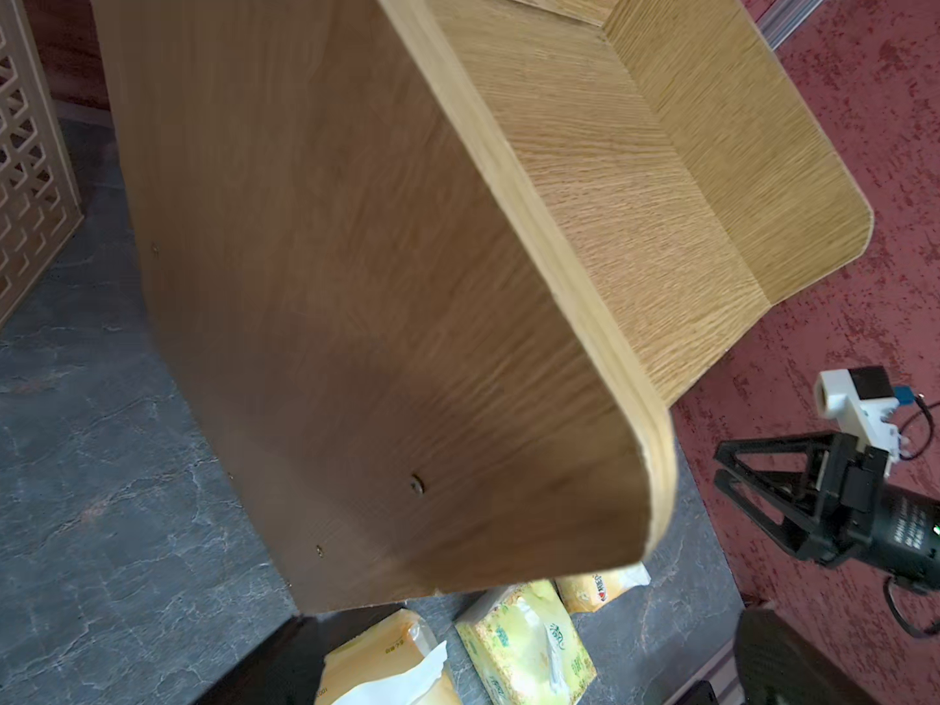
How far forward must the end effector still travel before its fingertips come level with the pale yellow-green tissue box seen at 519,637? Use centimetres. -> 20.4 centimetres
